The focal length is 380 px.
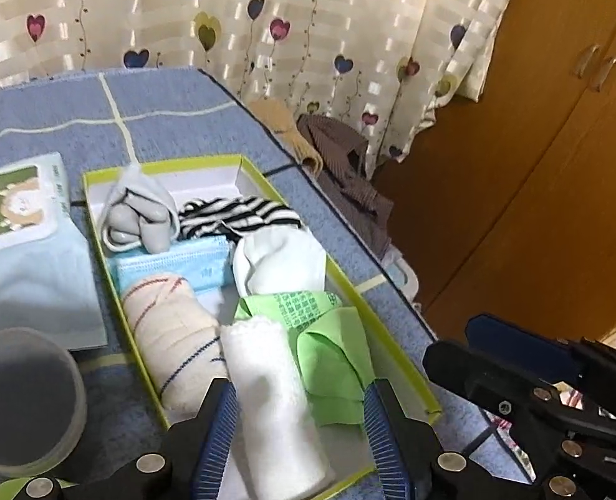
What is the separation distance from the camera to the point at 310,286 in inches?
9.42

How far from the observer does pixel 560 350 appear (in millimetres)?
143

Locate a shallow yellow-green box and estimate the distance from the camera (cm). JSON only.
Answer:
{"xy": [100, 248], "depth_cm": 22.3}

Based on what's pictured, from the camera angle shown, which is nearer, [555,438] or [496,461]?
[555,438]

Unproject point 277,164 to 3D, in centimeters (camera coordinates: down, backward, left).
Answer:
(-9.2, -40.4, 3.3)

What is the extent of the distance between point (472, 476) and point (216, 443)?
0.064 m

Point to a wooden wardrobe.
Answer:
[611, 124]

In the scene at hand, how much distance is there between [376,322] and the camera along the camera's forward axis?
25.9cm

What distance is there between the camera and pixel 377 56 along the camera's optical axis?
2.666ft

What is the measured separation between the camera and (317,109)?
930 mm

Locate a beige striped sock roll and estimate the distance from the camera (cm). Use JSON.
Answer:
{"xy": [175, 329], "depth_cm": 18.9}

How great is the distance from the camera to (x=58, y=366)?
139 mm

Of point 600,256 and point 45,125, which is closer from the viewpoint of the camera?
point 45,125

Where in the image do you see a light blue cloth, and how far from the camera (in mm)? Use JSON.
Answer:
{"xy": [280, 261], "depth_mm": 245}

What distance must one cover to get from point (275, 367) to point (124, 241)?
132 mm

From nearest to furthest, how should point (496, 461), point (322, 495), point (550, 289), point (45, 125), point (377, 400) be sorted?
point (377, 400) < point (322, 495) < point (496, 461) < point (45, 125) < point (550, 289)

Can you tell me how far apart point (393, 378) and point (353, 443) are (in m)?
0.053

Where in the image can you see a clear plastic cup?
[16, 398]

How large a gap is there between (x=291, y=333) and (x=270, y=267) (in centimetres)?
5.0

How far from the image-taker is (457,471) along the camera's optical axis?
0.227ft

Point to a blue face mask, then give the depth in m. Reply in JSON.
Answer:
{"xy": [175, 264], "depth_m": 0.238}

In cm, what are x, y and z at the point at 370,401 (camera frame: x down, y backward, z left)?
(4.6, -11.0, -2.0)

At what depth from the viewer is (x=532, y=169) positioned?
79.6 centimetres
